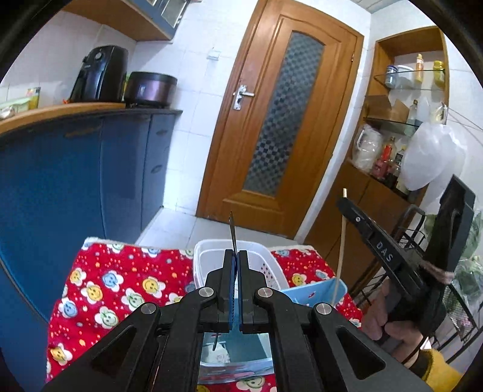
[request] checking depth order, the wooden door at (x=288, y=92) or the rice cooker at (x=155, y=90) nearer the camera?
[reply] the rice cooker
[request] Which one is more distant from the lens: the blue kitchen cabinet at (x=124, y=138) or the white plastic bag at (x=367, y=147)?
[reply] the white plastic bag
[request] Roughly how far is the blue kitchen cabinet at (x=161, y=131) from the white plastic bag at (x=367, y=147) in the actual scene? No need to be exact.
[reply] 127 cm
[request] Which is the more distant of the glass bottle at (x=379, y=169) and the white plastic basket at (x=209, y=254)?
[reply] the glass bottle
